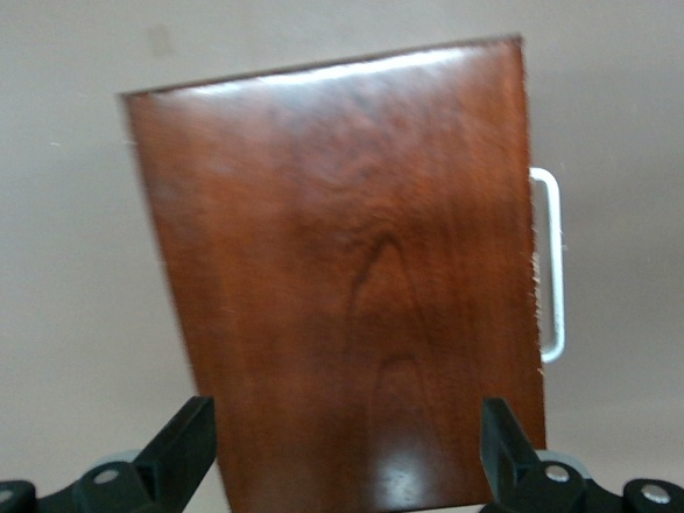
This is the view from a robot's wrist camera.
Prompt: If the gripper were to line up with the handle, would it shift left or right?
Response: right

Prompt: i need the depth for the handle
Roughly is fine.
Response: 54 cm

